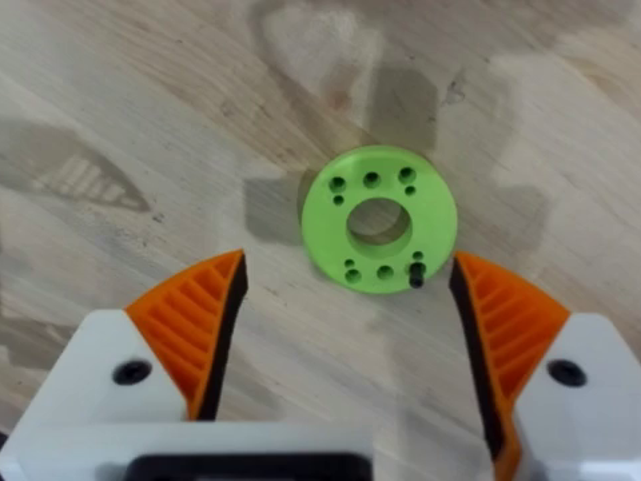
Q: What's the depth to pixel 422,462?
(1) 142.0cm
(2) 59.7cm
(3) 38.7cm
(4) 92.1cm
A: (3) 38.7cm
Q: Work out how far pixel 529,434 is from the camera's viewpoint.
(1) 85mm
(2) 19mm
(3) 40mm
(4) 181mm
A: (1) 85mm
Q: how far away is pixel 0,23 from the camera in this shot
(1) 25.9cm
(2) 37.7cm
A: (1) 25.9cm
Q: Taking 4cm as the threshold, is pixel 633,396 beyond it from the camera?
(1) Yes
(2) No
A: (1) Yes
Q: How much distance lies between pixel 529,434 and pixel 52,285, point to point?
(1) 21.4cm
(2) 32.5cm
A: (2) 32.5cm
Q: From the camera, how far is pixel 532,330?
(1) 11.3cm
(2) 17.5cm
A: (1) 11.3cm
